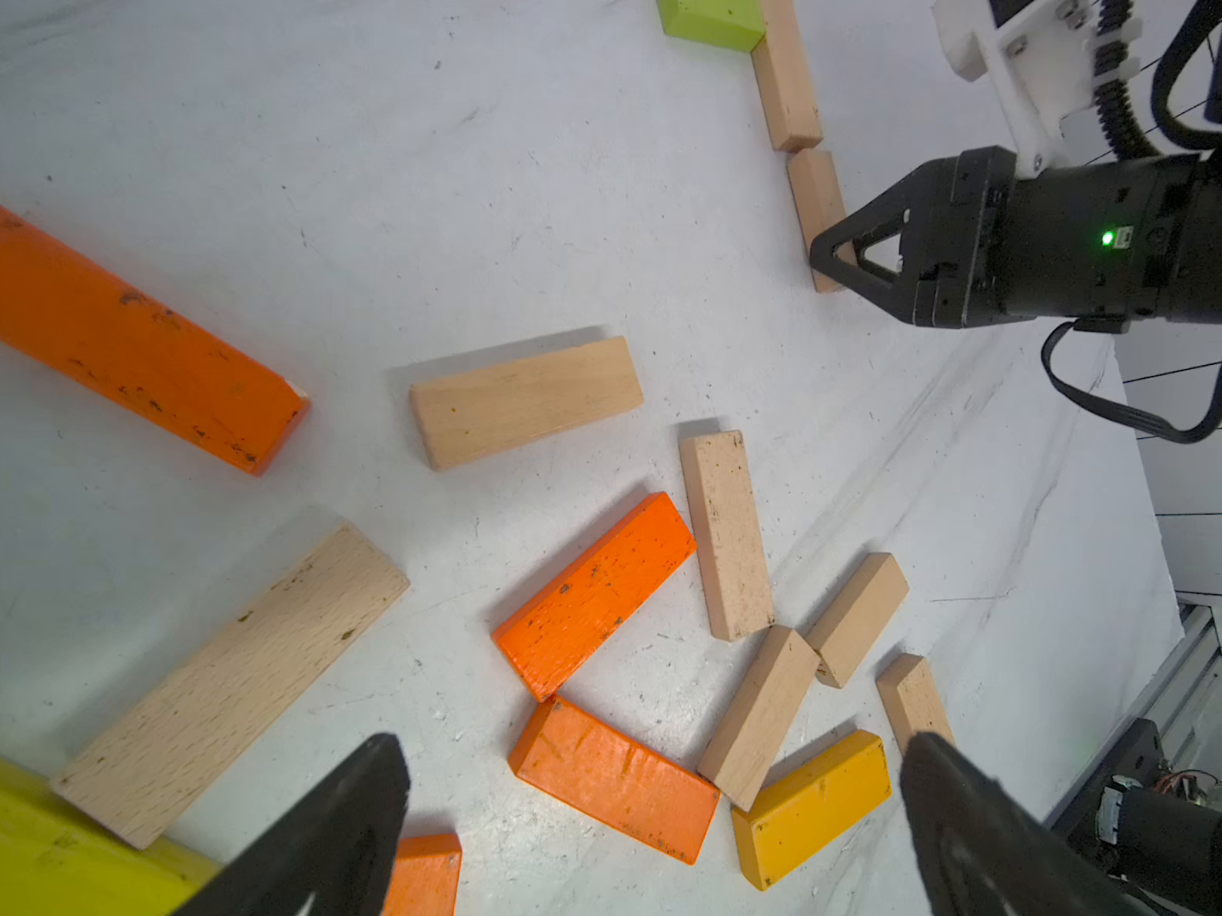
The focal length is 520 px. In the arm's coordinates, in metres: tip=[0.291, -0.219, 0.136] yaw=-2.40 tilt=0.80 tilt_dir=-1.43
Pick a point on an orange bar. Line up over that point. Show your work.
Orange bar: pixel (572, 757)
Going straight down, the gripper lands at: (481, 653)
Gap right in the image ≈ 0.032 m
Gap up in the image ≈ -0.036 m
Image right, in the arm's axes = (cos(yaw), sin(yaw)) = (cos(-2.40), sin(-2.40)) = (-0.737, -0.675)
Image up, in the arm's axes = (-sin(yaw), cos(yaw)) = (0.675, -0.737)
Move = gap right × image right + gap up × image up = 0.032 × (-0.737, -0.675) + (-0.036) × (0.675, -0.737) = (-0.048, 0.005) m
New position = tip + move = (0.291, -0.219) + (-0.048, 0.005) = (0.243, -0.214) m
Length of the move = √((-0.048)² + 0.005²) = 0.048 m
Lined up before the move (within 0.02 m)? 0.048 ≥ 0.02, so no
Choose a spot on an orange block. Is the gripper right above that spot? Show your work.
Orange block: pixel (167, 386)
Going straight down, the gripper lands at: (481, 653)
Gap right in the image ≈ -0.097 m
Gap up in the image ≈ 0.079 m
Image right, in the arm's axes = (cos(yaw), sin(yaw)) = (cos(-2.40), sin(-2.40)) = (-0.737, -0.675)
Image up, in the arm's axes = (-sin(yaw), cos(yaw)) = (0.675, -0.737)
Move = gap right × image right + gap up × image up = -0.097 × (-0.737, -0.675) + 0.079 × (0.675, -0.737) = (0.125, 0.007) m
New position = tip + move = (0.291, -0.219) + (0.125, 0.007) = (0.416, -0.212) m
Length of the move = √(0.125² + 0.007²) = 0.125 m
Lined up (within 0.02 m)? 0.125 ≥ 0.02, so no
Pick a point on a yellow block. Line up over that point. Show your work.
Yellow block: pixel (818, 801)
Going straight down, the gripper lands at: (481, 653)
Gap right in the image ≈ 0.157 m
Gap up in the image ≈ -0.075 m
Image right, in the arm's axes = (cos(yaw), sin(yaw)) = (cos(-2.40), sin(-2.40)) = (-0.737, -0.675)
Image up, in the arm's axes = (-sin(yaw), cos(yaw)) = (0.675, -0.737)
Move = gap right × image right + gap up × image up = 0.157 × (-0.737, -0.675) + (-0.075) × (0.675, -0.737) = (-0.166, -0.051) m
New position = tip + move = (0.291, -0.219) + (-0.166, -0.051) = (0.125, -0.270) m
Length of the move = √((-0.166)² + (-0.051)²) = 0.174 m
Lined up before the move (within 0.02 m)? 0.174 ≥ 0.02, so no
